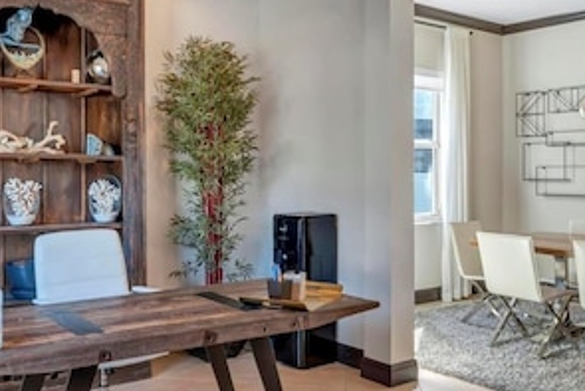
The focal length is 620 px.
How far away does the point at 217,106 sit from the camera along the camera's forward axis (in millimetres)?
4317

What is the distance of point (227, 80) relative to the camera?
171 inches

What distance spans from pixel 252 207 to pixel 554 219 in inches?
159

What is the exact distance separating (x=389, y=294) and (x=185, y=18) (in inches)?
98.6

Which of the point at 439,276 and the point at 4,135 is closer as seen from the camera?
the point at 4,135

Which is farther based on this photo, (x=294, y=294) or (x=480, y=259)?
(x=480, y=259)

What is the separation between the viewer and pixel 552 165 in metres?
7.37

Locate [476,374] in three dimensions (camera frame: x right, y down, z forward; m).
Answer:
(1.21, 1.19, 4.26)

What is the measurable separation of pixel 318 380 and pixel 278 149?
1802 millimetres

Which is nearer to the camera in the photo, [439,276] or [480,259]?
[480,259]

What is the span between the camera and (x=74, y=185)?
4.15 m

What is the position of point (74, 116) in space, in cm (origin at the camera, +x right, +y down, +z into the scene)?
(-152, -55, 417)

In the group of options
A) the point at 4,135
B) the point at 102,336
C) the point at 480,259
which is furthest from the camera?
the point at 480,259

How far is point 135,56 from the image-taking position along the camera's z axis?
399 cm

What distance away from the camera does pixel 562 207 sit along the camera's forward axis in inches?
288

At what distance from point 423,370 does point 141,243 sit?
83.0 inches

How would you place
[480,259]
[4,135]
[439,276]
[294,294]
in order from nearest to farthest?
[294,294], [4,135], [480,259], [439,276]

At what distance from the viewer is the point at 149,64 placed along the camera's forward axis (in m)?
4.45

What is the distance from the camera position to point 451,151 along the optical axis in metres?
6.99

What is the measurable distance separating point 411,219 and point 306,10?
177cm

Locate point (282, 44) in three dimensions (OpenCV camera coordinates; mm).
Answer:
(-95, -1180, 4898)

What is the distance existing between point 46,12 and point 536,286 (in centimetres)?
393

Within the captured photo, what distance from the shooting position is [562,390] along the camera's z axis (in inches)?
157
